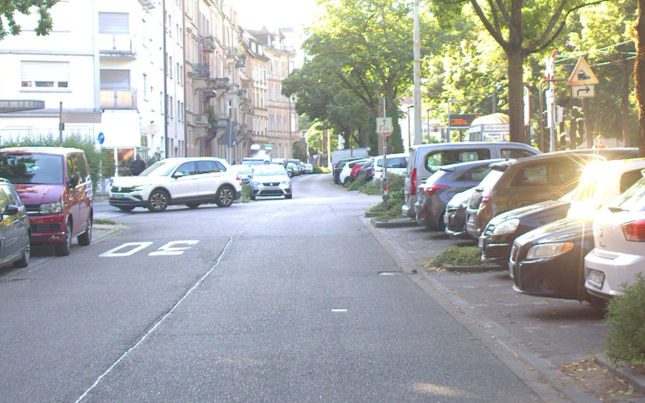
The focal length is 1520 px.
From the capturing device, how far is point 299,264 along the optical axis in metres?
23.6

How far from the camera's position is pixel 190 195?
4684 cm

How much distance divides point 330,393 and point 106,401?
4.73ft

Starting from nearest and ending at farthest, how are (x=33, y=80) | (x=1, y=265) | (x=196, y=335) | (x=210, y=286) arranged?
(x=196, y=335), (x=210, y=286), (x=1, y=265), (x=33, y=80)

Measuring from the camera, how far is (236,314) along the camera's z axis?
15641 mm

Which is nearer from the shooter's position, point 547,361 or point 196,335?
point 547,361

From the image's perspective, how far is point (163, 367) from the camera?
11.2 metres

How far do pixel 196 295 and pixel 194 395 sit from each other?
8392 mm

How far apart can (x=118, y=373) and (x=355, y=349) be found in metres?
2.23

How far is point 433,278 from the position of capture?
68.8 feet

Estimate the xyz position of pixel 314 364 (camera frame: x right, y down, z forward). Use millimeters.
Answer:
(-58, 1214, 11458)

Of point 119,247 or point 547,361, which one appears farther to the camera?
point 119,247

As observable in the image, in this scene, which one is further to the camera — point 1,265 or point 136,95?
point 136,95

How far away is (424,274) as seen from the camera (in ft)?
71.5

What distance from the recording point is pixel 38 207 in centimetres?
2487

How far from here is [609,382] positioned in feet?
33.2

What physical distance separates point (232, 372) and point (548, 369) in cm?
228

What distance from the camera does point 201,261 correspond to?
24.5m

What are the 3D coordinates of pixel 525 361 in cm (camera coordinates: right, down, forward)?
(153, 120, 1150)

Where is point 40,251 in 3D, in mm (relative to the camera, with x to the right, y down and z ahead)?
(-4590, 806, 24752)

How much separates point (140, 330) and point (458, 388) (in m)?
4.83

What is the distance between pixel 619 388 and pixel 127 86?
7114cm

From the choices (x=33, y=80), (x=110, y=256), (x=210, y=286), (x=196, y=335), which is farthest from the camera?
(x=33, y=80)
